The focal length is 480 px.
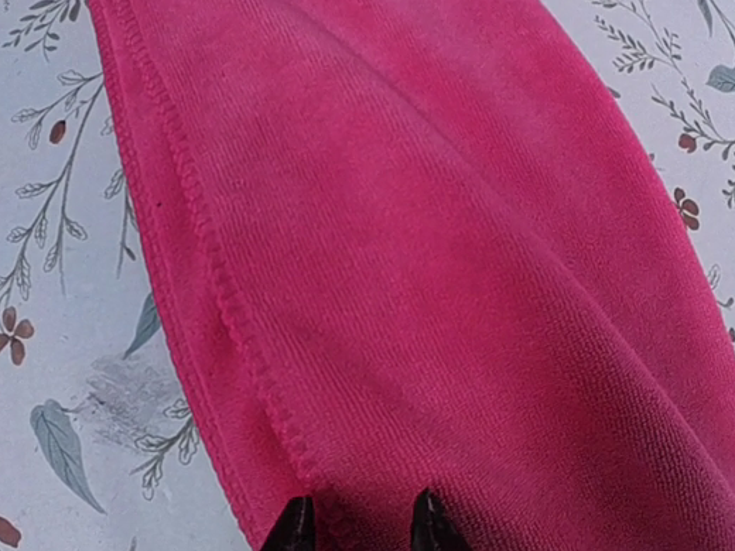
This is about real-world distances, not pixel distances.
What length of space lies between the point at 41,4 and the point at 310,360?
0.167m

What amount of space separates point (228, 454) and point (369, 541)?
0.038m

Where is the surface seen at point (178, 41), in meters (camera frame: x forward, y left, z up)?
(0.126, 0.057, 0.071)

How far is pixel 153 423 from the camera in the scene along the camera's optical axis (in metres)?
0.105

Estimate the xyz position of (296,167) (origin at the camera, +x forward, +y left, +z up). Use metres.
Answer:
(0.119, 0.018, 0.027)

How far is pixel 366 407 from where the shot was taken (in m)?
0.104

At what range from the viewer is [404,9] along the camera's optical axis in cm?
14.1

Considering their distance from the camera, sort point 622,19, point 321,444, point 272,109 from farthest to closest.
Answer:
1. point 622,19
2. point 272,109
3. point 321,444

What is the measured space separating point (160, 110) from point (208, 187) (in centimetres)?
3.0

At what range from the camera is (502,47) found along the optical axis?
142 millimetres

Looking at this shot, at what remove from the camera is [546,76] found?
0.459ft

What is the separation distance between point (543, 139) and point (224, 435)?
11.9 centimetres

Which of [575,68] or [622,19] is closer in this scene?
[575,68]

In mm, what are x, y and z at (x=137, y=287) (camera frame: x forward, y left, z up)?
(113, 58, -3)

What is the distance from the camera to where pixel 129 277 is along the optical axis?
11.3 centimetres

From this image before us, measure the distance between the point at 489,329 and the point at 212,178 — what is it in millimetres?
78

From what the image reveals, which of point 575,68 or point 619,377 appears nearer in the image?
point 619,377

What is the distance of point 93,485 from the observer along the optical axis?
0.099m

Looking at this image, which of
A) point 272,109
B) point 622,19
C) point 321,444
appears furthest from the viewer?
point 622,19

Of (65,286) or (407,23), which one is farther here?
(407,23)

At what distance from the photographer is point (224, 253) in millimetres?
112

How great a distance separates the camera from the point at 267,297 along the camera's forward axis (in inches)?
4.33

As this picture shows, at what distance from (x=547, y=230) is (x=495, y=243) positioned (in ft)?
0.066
